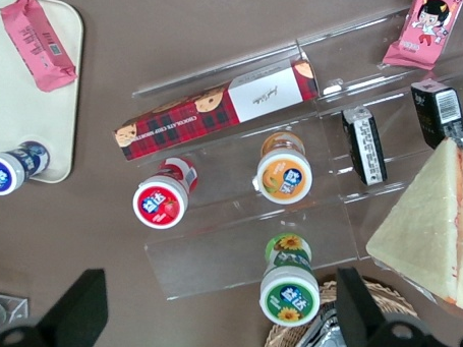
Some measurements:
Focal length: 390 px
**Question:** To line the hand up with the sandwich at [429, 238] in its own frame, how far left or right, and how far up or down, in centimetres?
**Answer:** 16.7 cm right; 6.0 cm down

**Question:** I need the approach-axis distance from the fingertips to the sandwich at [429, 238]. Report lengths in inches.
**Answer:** approximately 7.2 in

